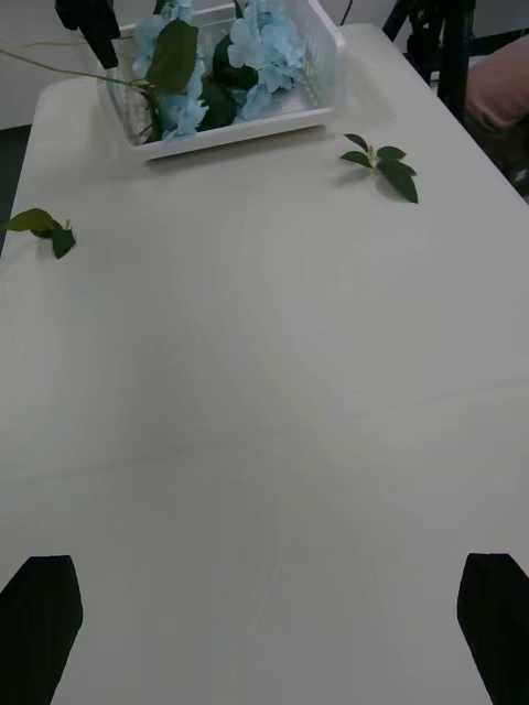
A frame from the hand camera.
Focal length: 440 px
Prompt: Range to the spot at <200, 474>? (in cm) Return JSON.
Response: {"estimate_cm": 41}

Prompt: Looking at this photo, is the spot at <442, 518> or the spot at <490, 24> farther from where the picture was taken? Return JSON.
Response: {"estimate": "spot at <490, 24>"}

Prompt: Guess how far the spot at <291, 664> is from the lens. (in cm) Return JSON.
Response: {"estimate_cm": 32}

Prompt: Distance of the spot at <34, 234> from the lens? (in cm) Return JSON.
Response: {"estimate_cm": 63}

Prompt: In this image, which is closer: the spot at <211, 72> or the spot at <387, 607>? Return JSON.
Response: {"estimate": "spot at <387, 607>"}

